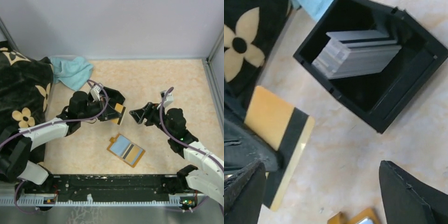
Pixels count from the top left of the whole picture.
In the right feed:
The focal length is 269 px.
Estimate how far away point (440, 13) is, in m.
0.35
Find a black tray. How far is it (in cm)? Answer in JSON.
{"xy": [406, 89], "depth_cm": 30.6}
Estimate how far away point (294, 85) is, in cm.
51.6
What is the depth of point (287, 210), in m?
0.41
